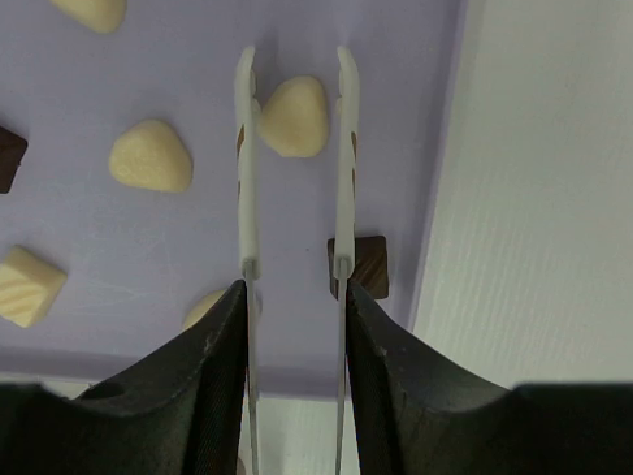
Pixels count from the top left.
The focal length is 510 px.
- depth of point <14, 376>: 242 millimetres
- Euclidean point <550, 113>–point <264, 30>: 128 millimetres
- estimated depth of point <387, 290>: 231 millimetres
